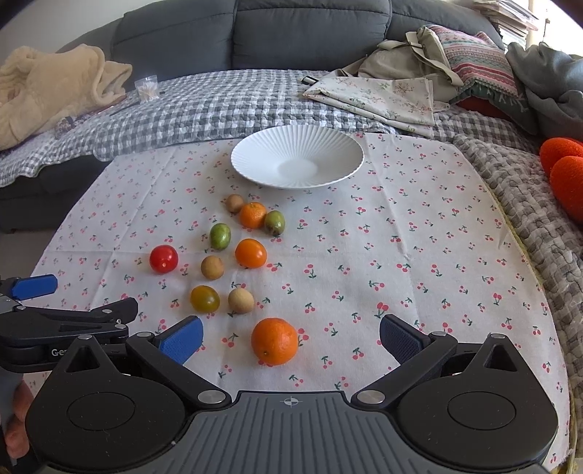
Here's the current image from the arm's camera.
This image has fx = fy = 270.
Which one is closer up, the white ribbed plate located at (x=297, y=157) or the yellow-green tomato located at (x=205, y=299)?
The yellow-green tomato.
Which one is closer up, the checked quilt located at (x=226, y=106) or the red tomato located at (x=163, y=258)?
The red tomato.
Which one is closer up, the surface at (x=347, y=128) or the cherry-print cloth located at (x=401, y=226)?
The cherry-print cloth located at (x=401, y=226).
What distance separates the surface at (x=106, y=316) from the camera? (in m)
Approximately 0.145 m.
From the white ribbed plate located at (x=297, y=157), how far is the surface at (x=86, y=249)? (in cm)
Approximately 40.0 cm.
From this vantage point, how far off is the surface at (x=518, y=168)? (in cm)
Approximately 36.0 cm.
